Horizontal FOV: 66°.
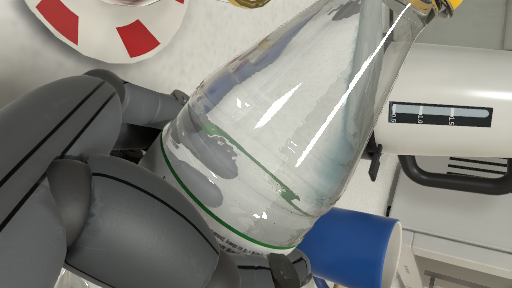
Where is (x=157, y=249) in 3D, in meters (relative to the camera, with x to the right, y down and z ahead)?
(-0.020, 0.021, 0.080)

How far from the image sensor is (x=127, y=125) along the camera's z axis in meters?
0.14

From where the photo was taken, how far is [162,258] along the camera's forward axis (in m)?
0.08

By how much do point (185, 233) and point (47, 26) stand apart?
0.388 ft

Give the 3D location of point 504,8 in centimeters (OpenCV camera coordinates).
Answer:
(40.8, -22.2, 65.2)

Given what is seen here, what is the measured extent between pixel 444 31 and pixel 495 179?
32.4cm

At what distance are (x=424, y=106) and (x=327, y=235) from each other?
0.20 meters

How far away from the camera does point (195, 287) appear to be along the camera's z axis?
8.7cm

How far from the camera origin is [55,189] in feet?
0.24

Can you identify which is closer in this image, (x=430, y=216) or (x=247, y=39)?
(x=247, y=39)

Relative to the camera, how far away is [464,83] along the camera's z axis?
45.4cm

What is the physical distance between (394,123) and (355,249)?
0.19m

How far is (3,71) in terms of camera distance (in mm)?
159

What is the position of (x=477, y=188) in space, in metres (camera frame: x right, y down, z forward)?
(0.305, 0.061, 0.548)

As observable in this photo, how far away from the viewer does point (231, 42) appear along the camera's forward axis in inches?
11.22

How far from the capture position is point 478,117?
0.45 metres

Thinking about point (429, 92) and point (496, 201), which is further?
point (496, 201)

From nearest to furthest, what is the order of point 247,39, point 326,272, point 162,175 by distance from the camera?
point 162,175
point 247,39
point 326,272

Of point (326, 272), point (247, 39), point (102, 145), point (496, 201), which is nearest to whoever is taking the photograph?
point (102, 145)

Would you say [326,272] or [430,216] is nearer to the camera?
[326,272]

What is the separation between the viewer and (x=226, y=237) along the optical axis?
11.2 cm

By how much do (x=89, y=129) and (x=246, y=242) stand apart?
2.07 inches

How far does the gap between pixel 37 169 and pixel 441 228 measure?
2.423ft
